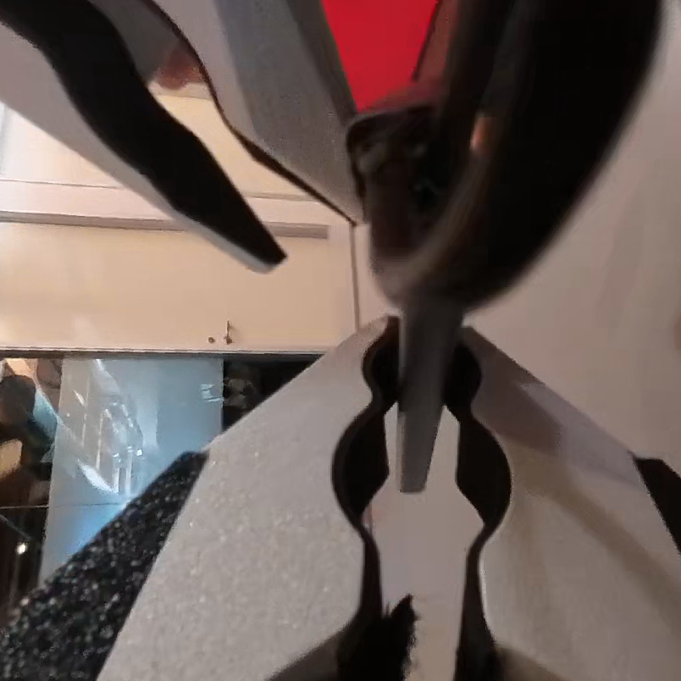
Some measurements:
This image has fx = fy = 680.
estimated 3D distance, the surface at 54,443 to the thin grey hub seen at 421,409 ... 4.3 m
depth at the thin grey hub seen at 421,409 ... 0.1 m
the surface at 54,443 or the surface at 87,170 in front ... the surface at 54,443
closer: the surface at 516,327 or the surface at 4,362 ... the surface at 516,327
